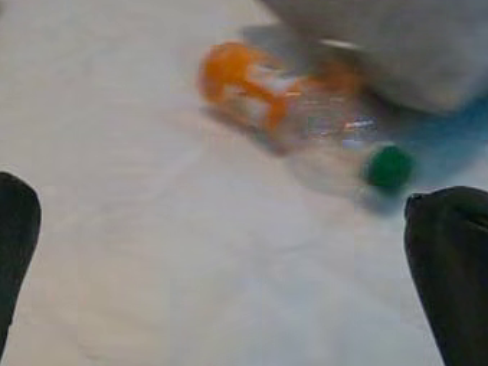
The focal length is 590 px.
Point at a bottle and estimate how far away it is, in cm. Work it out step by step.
Pixel: (315, 118)
Endpoints: (281, 150), (349, 67)
Size in the image = √((349 - 281)² + (150 - 67)²) = 107 px
Actual size ≈ 7.5 cm
Depth = focal length × actual size / size in the image = 590 × 7.5 / 107 = 41.4 cm
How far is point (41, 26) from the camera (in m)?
0.69
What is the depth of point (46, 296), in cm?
36.3
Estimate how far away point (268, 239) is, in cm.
37.4
